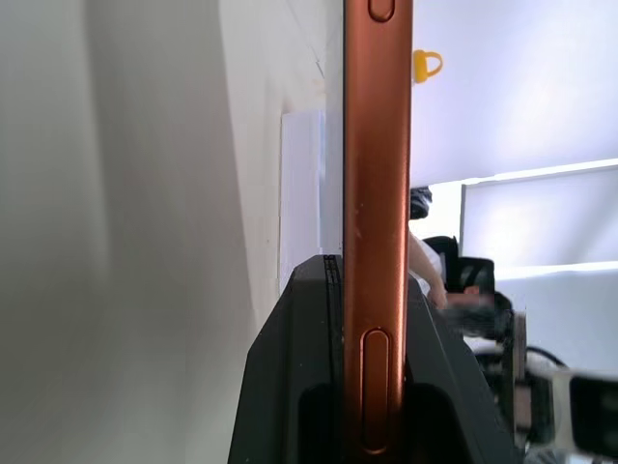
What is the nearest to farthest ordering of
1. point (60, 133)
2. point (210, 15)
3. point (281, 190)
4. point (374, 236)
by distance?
point (374, 236), point (60, 133), point (210, 15), point (281, 190)

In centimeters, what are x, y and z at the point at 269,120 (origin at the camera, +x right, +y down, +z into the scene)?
(-2.5, -7.2, 24.1)

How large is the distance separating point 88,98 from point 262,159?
12.2cm

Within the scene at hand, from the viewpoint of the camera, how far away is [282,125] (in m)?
0.26

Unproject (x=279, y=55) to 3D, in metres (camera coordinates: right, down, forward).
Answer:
(-0.021, -0.126, 0.267)

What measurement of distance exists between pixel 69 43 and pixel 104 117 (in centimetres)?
2.1

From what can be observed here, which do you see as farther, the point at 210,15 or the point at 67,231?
the point at 210,15

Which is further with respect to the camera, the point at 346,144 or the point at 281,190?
the point at 281,190

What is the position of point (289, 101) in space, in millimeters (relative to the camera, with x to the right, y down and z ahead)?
(-15, -98, 280)

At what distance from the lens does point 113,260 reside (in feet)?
0.36

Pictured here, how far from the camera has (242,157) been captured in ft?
0.66

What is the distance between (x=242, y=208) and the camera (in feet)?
0.65

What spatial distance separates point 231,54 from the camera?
0.20 meters

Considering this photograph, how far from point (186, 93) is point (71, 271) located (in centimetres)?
9.0

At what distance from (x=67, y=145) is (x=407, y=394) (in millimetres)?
103

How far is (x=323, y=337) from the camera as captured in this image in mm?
66

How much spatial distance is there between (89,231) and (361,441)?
90 millimetres

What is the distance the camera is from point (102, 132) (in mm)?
113

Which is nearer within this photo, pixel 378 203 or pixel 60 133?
pixel 378 203

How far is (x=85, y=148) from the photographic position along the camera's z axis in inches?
4.19

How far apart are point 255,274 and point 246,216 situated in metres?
0.03

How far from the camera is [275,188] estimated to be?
0.793 ft

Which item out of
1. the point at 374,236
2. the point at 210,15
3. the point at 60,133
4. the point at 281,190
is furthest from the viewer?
the point at 281,190
